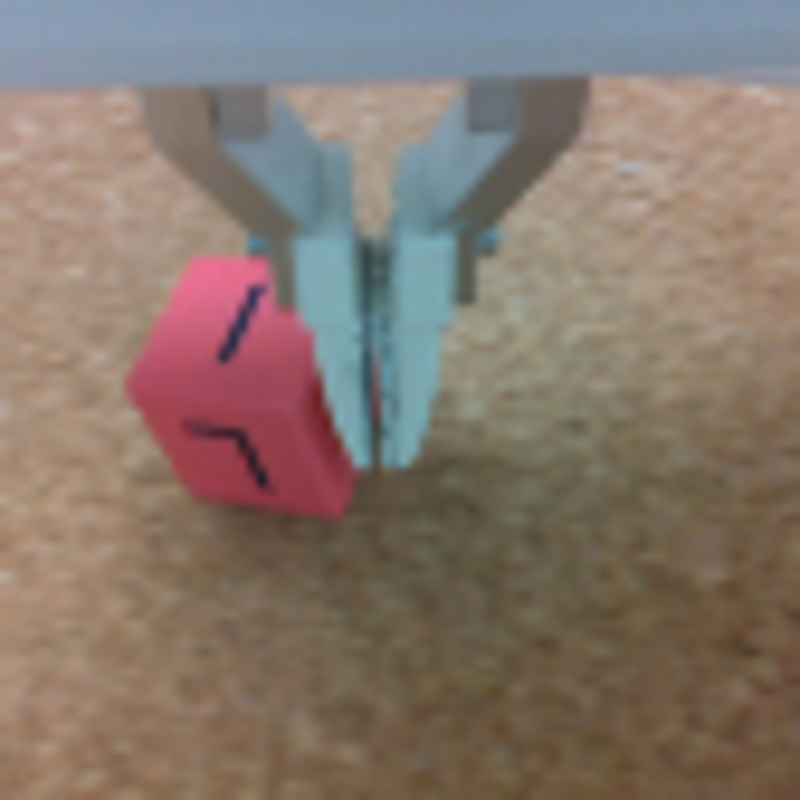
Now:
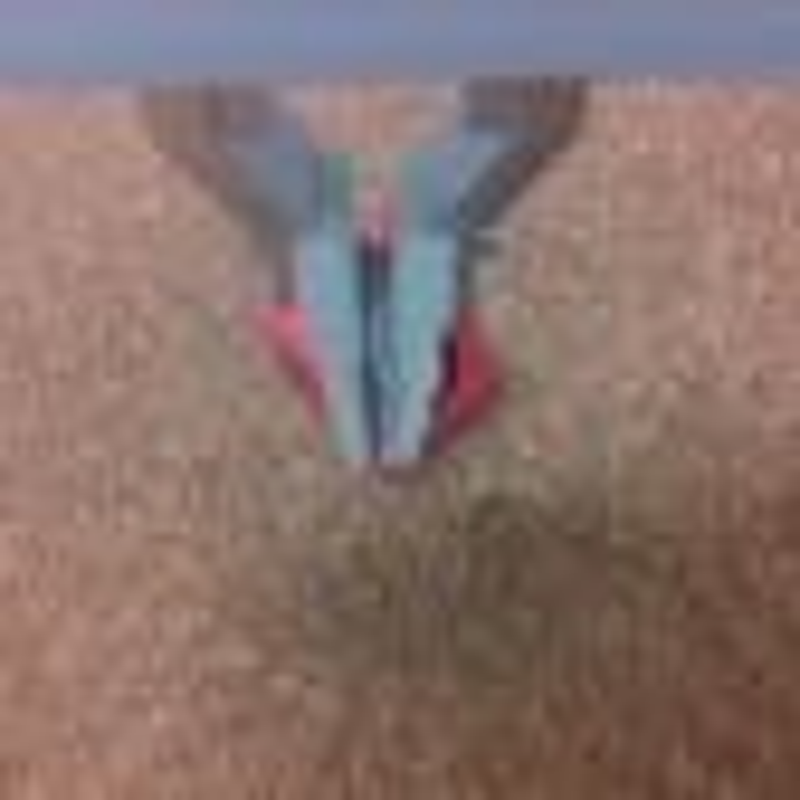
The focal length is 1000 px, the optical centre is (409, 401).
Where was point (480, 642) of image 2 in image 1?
[114, 615]
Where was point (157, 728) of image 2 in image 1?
out of view
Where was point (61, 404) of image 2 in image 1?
out of view
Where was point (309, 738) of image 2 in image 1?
out of view
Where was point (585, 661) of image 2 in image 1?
[217, 628]
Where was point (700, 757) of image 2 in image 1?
[315, 715]
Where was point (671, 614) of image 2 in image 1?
[308, 575]
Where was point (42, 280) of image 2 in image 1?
out of view
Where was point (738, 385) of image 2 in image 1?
hidden
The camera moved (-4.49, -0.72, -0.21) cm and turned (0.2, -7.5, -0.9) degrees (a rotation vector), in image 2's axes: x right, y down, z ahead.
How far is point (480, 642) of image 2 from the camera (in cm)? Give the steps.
Match in image 1: (114, 615)
Lens distortion: small
Without the rotation = (114, 615) rotated by (-0.2, 7.5, 0.9) degrees = (248, 609)
Disparity in x = 248 - 480 = -232 px
Pixels from centre = 248 - 409 = -161 px
Depth = (focal length * move right - pixels from centre * move ahead) / disparity = (1000 * (-4.49) - (-161) * (-0.21)) / (-232) = (-4490 - 33.81) / (-232) = -4523.81 / (-232) = 19.5 cm
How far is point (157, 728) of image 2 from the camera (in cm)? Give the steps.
Match in image 1: out of view, so can't triangulate
Depth by eye ~ 19.8 cm
